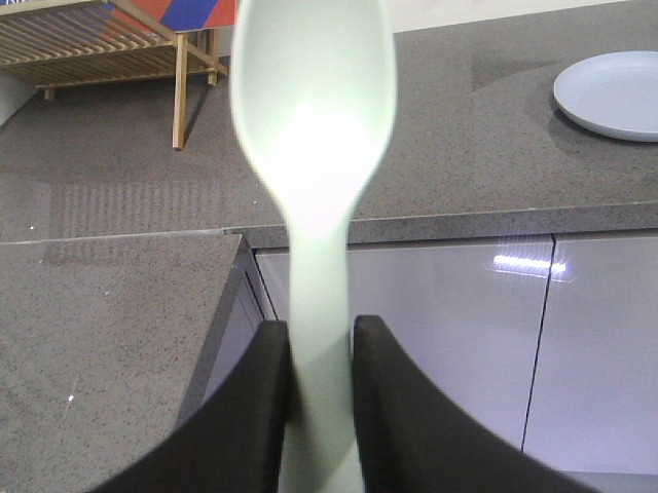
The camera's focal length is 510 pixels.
- Would point [57, 439] be more than 20 cm from the camera in this shot?
= yes
- How far into the scene is point [540, 189], counting from the camera? Report lengths in centimetres.
= 63
- which is deeper point [100, 54] or point [416, 472]
= point [100, 54]
- the depth at point [145, 87]? Report lengths in centimetres.
= 110
- I'd like to know the distance between point [57, 439] and point [416, 472]. Report lengths in centimetres.
= 53
- I want to know how far point [207, 52] is from the camera. Report lengths in centimetres.
= 104
- Find the distance between point [184, 248] and the camera. Report lengths in centimetres.
= 67
- From point [184, 248], how far is point [540, 189]? Report lengths in centimetres.
= 46
